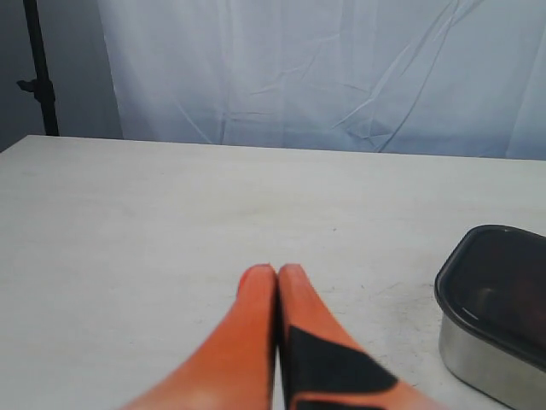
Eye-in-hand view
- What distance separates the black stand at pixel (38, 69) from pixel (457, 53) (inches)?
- Roughly 26.7 inches.
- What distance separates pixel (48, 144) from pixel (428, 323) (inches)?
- Roughly 24.2 inches.
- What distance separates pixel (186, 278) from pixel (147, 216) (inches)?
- Roughly 4.9 inches.
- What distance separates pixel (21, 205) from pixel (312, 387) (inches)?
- Roughly 21.7 inches.
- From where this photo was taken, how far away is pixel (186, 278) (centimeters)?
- Roughly 41.4 centimeters.
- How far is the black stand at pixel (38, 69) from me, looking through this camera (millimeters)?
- Roughly 689 millimeters.
